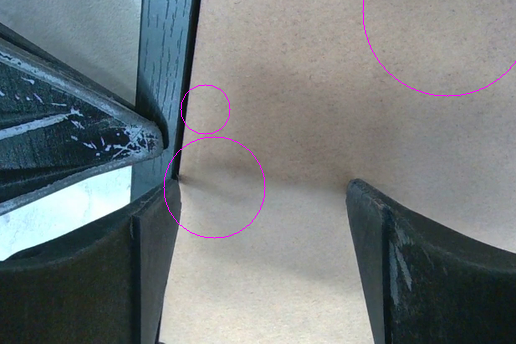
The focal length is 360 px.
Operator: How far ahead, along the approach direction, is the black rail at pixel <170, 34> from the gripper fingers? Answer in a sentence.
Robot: I'd say 4.3cm.
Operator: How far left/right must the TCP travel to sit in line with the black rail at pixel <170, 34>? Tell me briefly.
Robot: Estimate: 3.7cm to the left.
